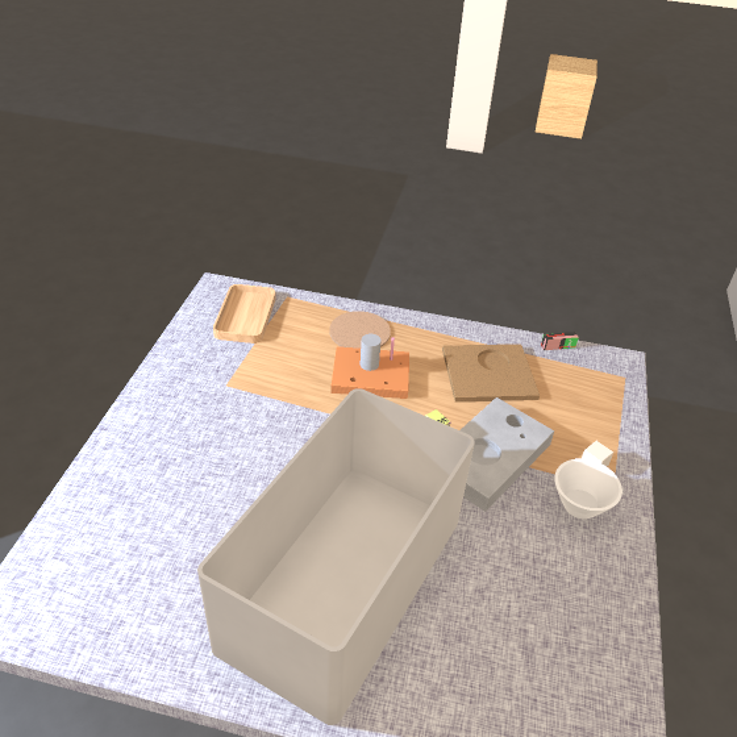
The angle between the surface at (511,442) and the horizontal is 0°.
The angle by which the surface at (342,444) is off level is 90°.
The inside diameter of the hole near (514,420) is 2.4 centimeters.
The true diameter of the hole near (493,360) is 4.9 centimeters.
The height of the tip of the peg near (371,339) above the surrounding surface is 4.8 centimeters.
